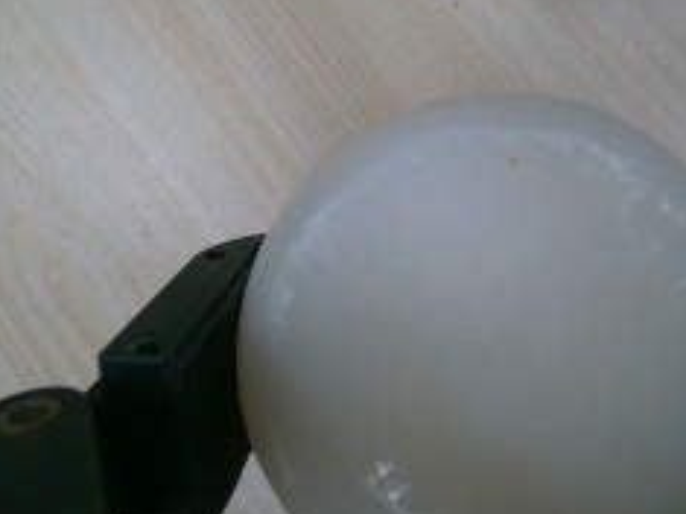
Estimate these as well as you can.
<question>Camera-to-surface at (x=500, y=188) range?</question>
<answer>69 millimeters</answer>
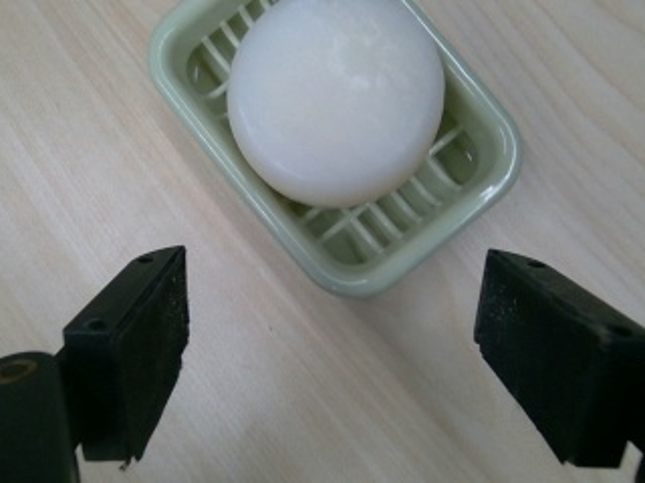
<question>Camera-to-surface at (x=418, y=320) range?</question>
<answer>179 millimeters</answer>
